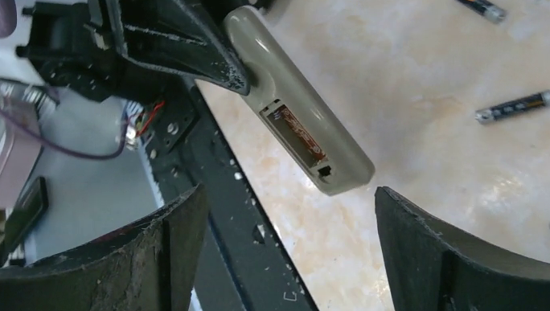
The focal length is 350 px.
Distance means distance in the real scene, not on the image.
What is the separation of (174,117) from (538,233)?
38.3 centimetres

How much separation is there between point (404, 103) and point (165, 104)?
1.022 feet

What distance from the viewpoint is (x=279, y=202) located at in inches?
12.78

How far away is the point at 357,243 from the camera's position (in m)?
0.27

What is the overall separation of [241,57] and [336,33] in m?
0.14

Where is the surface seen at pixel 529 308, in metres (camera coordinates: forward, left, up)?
(0.050, -0.038, -0.023)

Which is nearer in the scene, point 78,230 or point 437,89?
point 437,89

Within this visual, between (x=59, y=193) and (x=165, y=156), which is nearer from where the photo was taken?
(x=165, y=156)

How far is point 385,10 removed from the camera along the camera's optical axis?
0.923ft

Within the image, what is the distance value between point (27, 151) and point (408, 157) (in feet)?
2.42

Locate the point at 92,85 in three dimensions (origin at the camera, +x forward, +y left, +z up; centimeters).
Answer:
(38.7, 19.7, 7.6)

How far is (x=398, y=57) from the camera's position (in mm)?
268

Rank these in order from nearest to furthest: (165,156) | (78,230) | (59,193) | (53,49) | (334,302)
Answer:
(334,302)
(53,49)
(165,156)
(78,230)
(59,193)

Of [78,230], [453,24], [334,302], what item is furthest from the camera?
[78,230]

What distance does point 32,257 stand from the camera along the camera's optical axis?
0.66m

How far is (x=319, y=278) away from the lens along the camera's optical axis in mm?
286

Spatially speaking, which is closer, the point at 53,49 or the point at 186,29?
the point at 186,29

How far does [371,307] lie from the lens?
0.25 m

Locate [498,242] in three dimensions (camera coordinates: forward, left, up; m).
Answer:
(0.207, -0.139, -0.054)

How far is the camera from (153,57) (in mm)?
222

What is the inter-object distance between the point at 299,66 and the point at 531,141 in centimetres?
20.3

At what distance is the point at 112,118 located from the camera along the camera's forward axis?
0.55m
